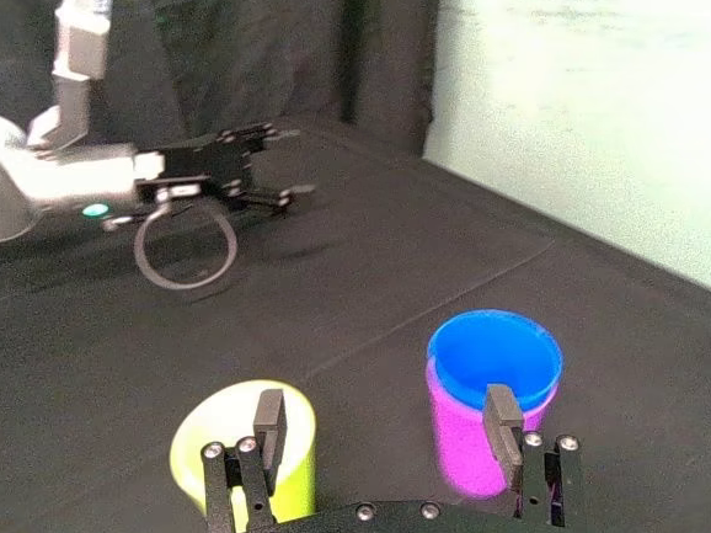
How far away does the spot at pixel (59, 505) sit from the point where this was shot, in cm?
About 28.5 cm from the camera.
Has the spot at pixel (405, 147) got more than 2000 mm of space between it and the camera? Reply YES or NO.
NO
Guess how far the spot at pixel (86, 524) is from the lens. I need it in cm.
About 27.4 cm from the camera.
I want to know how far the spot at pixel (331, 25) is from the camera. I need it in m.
Roughly 0.849 m.
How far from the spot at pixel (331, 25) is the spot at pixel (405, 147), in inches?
It comes to 9.9 in.
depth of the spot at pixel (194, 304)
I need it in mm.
About 444 mm from the camera.
